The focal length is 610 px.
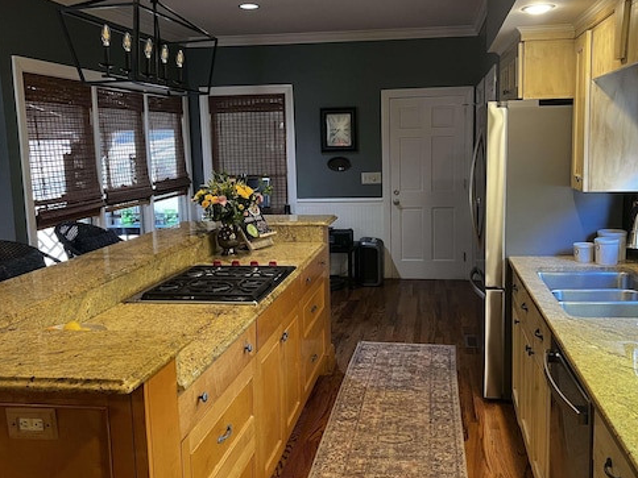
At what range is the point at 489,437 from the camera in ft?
10.1

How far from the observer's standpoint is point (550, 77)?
3.19 meters

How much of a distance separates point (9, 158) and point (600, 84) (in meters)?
3.57

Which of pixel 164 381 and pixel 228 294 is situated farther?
pixel 228 294

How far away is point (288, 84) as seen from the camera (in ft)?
21.2

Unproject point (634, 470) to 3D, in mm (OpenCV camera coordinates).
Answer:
(640, 470, 1214)

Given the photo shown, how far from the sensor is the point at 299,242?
3.86 meters

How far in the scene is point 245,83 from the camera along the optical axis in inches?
257

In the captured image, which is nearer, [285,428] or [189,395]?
[189,395]

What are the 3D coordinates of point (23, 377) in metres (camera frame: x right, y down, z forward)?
(-0.62, 0.29, 1.30)

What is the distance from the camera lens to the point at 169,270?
2.98 m

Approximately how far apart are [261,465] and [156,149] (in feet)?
13.6

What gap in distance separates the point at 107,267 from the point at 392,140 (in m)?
4.35

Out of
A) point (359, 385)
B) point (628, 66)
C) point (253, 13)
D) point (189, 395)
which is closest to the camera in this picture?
point (189, 395)

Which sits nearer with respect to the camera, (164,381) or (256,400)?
(164,381)

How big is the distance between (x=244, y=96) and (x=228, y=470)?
5.09m

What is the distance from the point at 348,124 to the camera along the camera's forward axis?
6420mm

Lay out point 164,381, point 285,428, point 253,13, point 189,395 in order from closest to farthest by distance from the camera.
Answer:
point 164,381
point 189,395
point 285,428
point 253,13

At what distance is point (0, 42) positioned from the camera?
156 inches

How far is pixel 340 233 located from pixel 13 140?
321 centimetres

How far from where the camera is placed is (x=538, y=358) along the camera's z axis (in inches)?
94.4

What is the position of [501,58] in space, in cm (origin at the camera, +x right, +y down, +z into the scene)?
(125, -123, 408)

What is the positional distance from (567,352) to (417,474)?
121 centimetres
